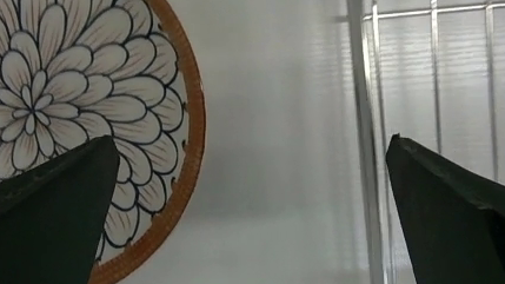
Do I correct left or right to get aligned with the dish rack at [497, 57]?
right
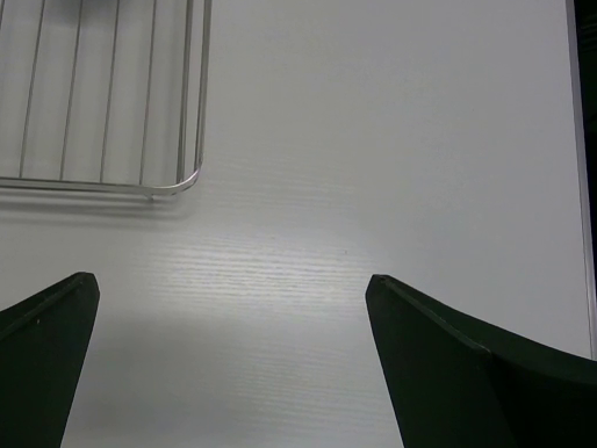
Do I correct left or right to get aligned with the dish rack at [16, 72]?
left
